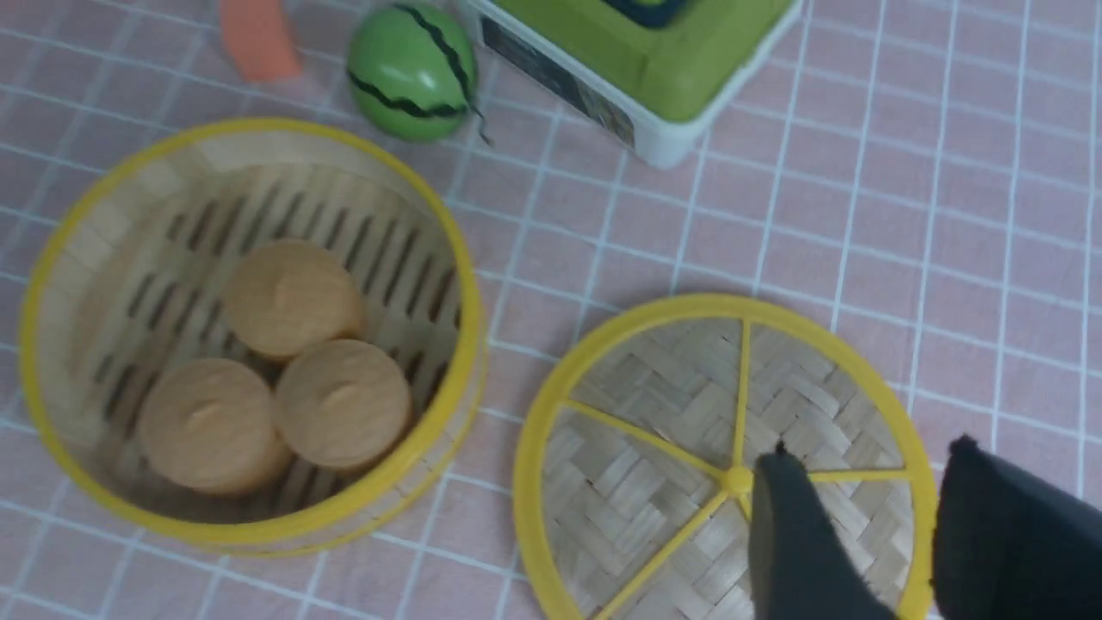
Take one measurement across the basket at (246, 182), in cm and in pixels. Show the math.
True size ≈ 22.3 cm
Edges: (21, 336), (482, 336)
Apparent size = 482 − 21 = 461 px
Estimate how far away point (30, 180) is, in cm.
49.7
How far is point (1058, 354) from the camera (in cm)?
45.4
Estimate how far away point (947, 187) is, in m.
0.49
